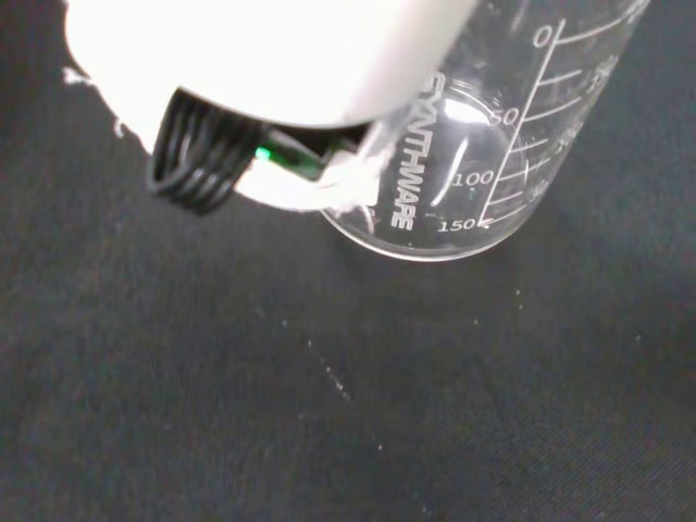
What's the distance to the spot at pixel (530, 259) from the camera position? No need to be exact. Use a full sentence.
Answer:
Relative to the camera, the spot at pixel (530, 259) sits at a depth of 17 cm.
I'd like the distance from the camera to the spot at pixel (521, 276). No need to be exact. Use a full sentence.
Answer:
In camera coordinates, the spot at pixel (521, 276) has a depth of 17 cm.
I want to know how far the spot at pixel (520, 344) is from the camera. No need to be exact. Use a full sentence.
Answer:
The spot at pixel (520, 344) sits 16 cm from the camera.
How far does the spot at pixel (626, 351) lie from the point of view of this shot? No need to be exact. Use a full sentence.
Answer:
The spot at pixel (626, 351) lies at roughly 16 cm from the camera.
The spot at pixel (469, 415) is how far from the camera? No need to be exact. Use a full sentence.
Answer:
The spot at pixel (469, 415) lies at roughly 15 cm from the camera.
